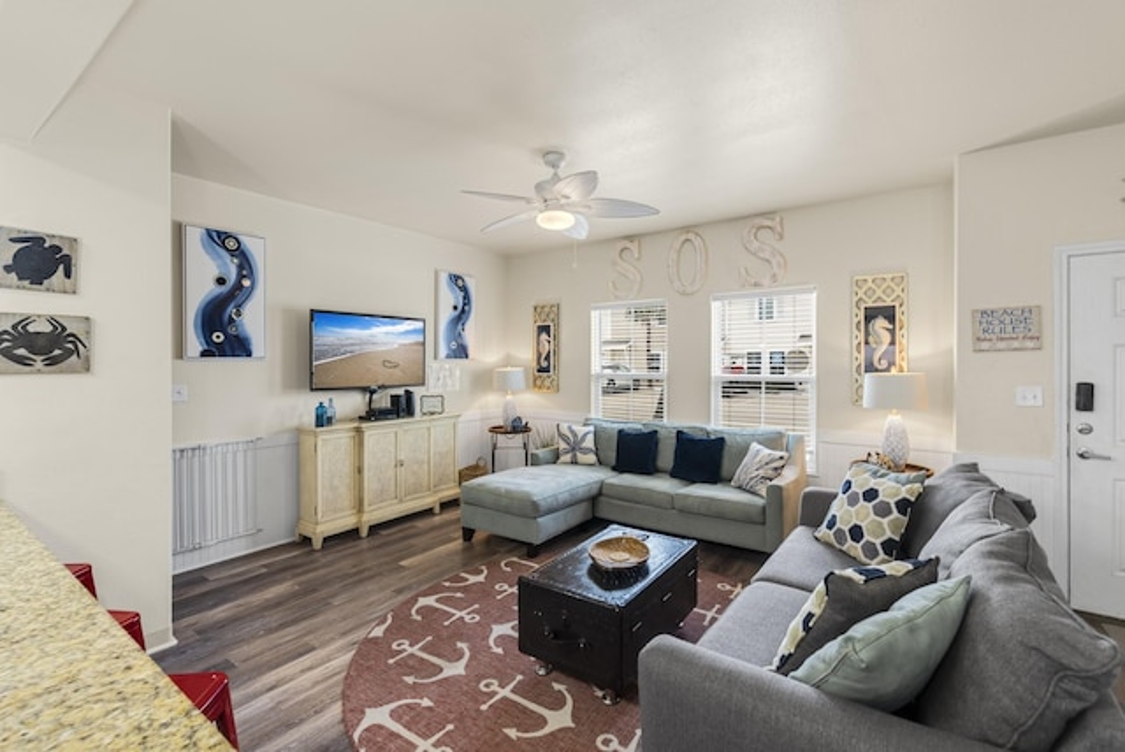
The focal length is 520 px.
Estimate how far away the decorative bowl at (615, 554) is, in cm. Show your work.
Edges: (589, 554), (650, 550)
Actual span ~ 30.7 cm
Apparent span = sqrt((650 - 589)**2 + (554 - 550)**2) = 61 px
Distance = focal length * actual span / apparent span = 520 * 30.7 / 61 = 261.7 cm
